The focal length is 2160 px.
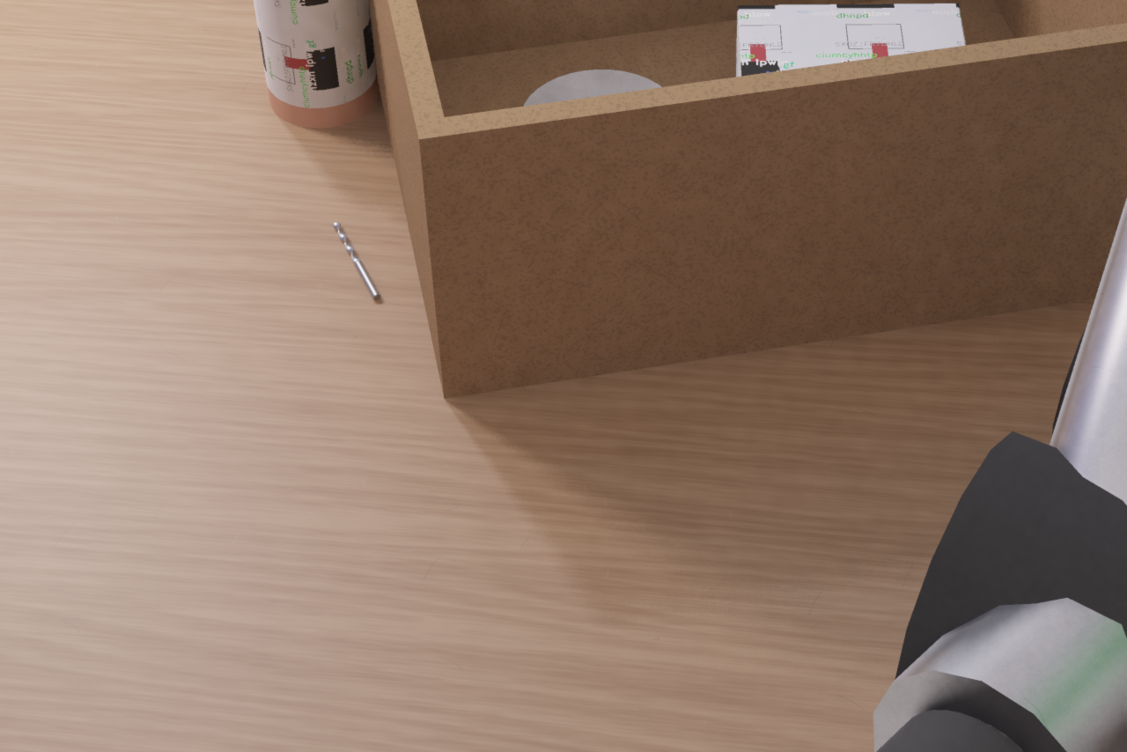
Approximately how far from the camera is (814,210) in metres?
1.072

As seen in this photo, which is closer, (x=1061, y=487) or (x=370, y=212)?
(x=1061, y=487)

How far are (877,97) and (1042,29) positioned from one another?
0.282m

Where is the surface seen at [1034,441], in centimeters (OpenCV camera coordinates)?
(13.1, 1.8, 60.1)

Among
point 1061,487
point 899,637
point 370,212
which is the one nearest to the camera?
point 1061,487

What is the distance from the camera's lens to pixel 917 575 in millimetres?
1022

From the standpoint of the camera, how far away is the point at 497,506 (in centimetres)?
106.1

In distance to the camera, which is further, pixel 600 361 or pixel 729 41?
pixel 729 41

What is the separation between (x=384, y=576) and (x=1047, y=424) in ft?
1.124

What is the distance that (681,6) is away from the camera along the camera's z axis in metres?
1.324

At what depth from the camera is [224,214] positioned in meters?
1.226

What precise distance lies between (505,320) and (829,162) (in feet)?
0.587

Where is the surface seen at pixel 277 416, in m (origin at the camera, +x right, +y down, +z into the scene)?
(-0.147, 0.021, 1.110)

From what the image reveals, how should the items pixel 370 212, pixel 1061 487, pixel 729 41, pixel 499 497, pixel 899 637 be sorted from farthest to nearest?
pixel 729 41
pixel 370 212
pixel 499 497
pixel 899 637
pixel 1061 487

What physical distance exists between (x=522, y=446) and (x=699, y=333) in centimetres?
11.1

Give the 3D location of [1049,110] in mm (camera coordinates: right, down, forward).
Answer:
(237, -130, 1054)

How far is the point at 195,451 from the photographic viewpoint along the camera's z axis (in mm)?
1094

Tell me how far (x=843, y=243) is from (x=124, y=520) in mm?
384

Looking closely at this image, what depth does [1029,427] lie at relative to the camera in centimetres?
108.9

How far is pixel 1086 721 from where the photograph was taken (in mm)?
533

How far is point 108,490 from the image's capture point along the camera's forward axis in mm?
1077

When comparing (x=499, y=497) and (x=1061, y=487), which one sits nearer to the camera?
(x=1061, y=487)

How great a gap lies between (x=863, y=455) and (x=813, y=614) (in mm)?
106
